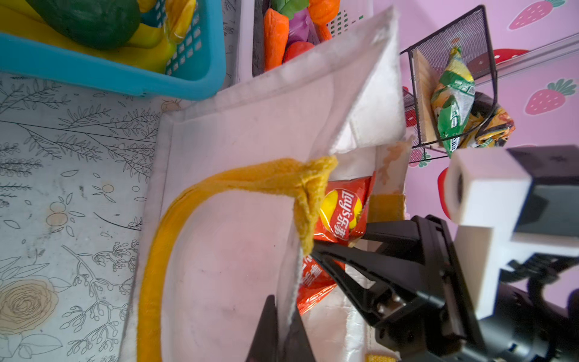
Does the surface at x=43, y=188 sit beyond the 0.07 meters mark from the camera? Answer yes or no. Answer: yes
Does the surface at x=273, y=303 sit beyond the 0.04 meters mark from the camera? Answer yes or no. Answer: yes
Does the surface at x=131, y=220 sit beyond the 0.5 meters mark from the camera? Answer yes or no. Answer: no
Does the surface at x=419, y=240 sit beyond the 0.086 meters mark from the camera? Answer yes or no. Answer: yes
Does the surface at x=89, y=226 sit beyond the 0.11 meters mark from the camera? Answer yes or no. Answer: yes
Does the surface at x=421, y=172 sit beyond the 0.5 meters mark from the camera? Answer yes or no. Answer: yes
